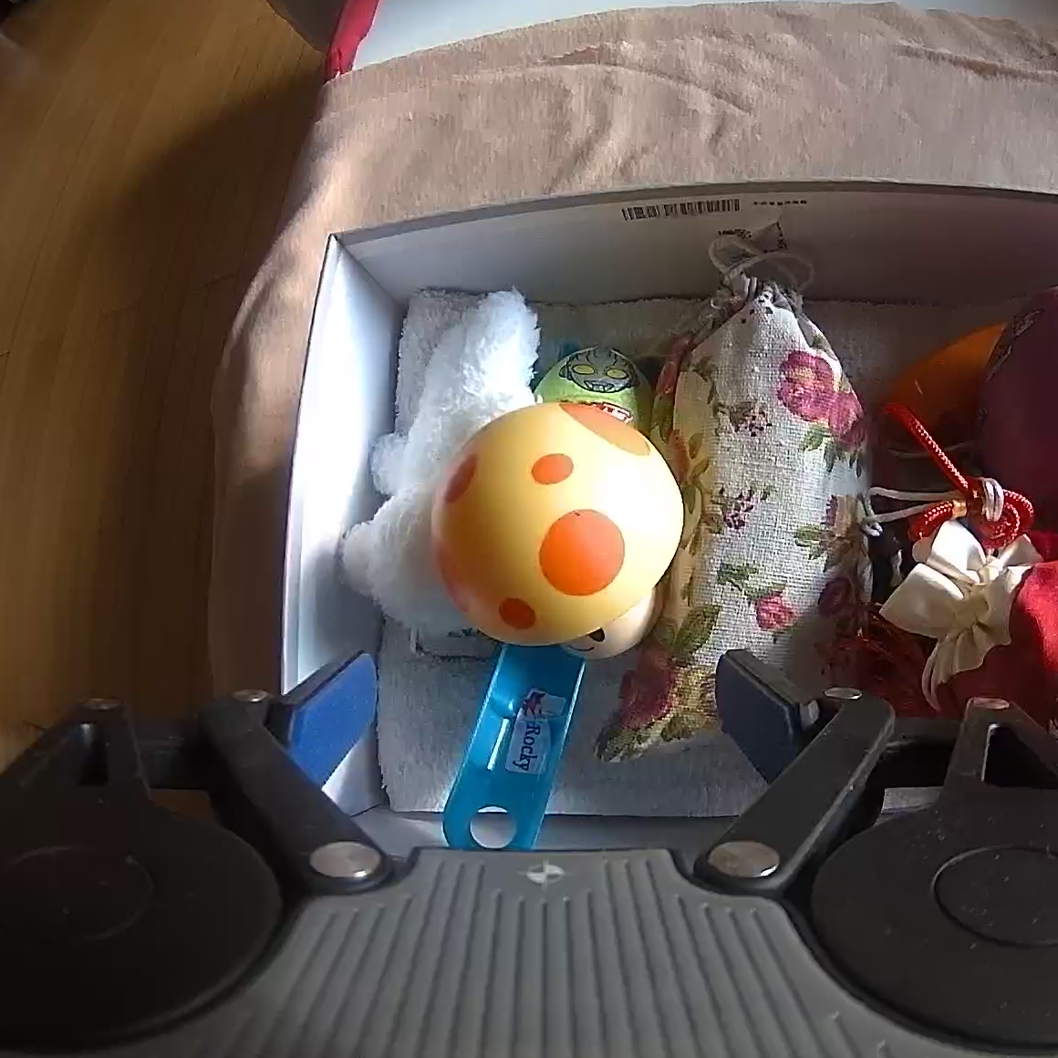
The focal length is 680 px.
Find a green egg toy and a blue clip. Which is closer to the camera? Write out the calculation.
Green egg toy: at (590, 382), depth ~ 22.0 cm
Blue clip: at (513, 748), depth ~ 19.0 cm
Depths: 19.0 < 22.0
Closer: blue clip
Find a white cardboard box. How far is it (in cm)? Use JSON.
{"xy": [309, 419], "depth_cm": 21.2}
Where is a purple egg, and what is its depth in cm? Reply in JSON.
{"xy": [1057, 392], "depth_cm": 15.6}
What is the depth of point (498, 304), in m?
0.23
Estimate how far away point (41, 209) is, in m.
1.03
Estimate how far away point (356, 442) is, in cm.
23.9
